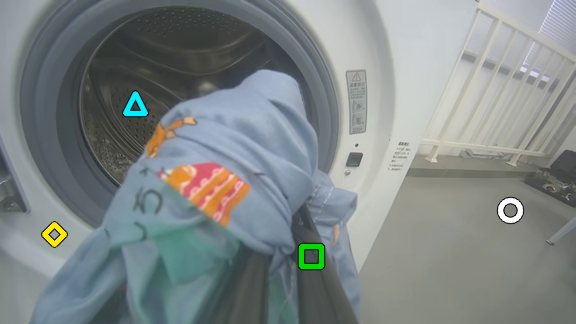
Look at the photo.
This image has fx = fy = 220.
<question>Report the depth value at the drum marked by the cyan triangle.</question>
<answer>About 509 mm.</answer>
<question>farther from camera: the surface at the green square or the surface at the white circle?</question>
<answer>The surface at the white circle.</answer>
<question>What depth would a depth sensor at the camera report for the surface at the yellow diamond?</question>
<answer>About 244 mm.</answer>
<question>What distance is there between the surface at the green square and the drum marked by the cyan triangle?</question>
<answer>About 604 mm.</answer>
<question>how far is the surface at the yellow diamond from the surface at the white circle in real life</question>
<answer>About 1915 mm.</answer>
